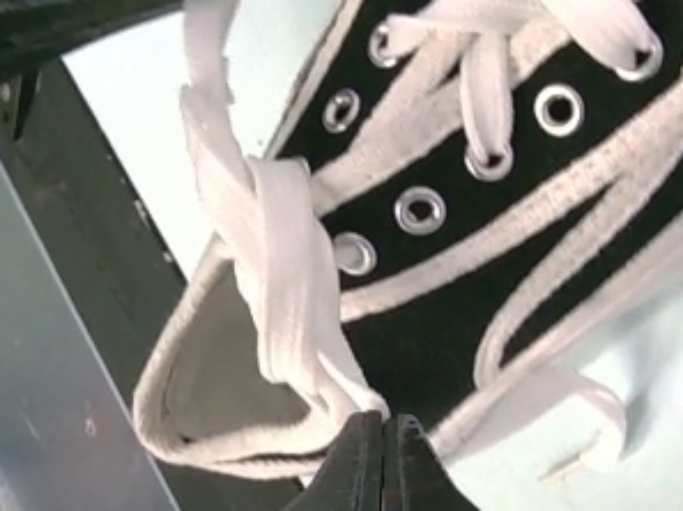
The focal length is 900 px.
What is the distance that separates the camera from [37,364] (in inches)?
23.79

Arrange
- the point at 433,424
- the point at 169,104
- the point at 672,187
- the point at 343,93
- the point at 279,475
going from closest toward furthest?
1. the point at 672,187
2. the point at 343,93
3. the point at 433,424
4. the point at 279,475
5. the point at 169,104

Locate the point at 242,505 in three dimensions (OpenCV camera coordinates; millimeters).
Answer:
(-45, 114, 407)

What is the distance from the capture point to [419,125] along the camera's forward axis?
157 mm

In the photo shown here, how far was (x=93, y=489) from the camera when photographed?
0.58 m

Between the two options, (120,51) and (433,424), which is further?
(120,51)

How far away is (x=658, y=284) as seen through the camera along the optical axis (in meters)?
0.17

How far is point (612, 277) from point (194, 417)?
124mm

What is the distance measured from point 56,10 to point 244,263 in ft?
0.22

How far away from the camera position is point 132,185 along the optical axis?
16.56 inches

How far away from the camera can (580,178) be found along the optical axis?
154 mm

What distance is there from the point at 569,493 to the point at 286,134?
130 mm

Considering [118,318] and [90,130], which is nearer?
[90,130]

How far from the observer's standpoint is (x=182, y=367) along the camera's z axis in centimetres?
23.6

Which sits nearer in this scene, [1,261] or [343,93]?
[343,93]

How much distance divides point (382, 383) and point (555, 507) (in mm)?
93

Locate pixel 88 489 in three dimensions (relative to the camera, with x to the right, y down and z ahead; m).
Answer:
(-0.166, 0.154, 0.590)

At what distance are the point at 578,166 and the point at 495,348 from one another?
0.143 feet

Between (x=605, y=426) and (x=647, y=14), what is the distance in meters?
0.12

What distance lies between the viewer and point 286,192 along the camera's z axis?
0.16 metres

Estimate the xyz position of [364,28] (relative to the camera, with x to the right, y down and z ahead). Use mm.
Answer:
(5, -42, 173)

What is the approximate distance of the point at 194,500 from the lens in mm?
451

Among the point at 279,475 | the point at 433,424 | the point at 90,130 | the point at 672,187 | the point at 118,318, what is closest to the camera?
the point at 672,187
